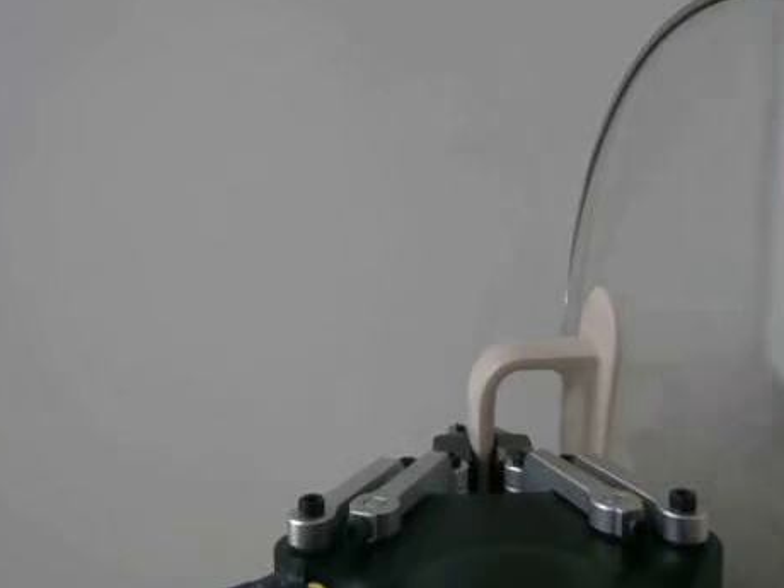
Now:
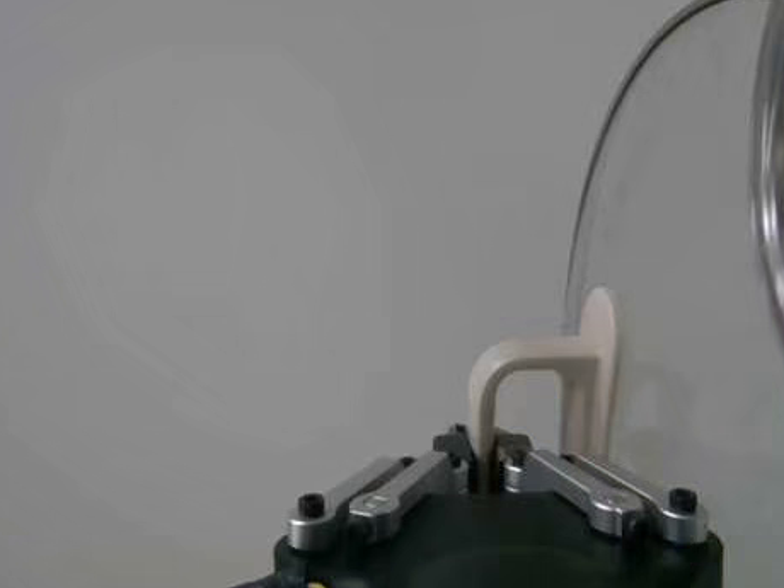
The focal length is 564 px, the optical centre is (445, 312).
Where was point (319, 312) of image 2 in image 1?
[217, 81]
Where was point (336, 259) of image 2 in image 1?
[221, 24]
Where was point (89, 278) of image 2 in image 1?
out of view
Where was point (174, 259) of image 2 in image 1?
[73, 52]
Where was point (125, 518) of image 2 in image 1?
[90, 316]
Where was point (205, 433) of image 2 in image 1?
[141, 221]
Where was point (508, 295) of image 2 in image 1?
[384, 32]
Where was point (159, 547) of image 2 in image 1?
[126, 337]
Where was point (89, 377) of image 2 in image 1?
[25, 186]
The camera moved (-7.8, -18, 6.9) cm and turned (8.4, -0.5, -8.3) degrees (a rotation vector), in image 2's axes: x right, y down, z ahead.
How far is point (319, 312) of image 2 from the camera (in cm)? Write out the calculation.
Match in image 1: (217, 81)
Lens distortion: small
Without the rotation = (217, 81) rotated by (-8.4, 0.5, 8.3) degrees = (262, 145)
Shift in y = 145 − 312 = -167 px
Pixels from centre = 145 − 312 = -167 px
Depth = (focal length × move down − pixels from centre × move ahead) ÷ shift = (564 × (-18) − (-167) × 6.9) ÷ (-167) = (-10152 − (-1152.3)) ÷ (-167) = -8999.7 ÷ (-167) = 53.9 cm
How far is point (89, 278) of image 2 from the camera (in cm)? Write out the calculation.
Match in image 1: out of view, so can't triangulate
Estimated depth ≈ 55.4 cm
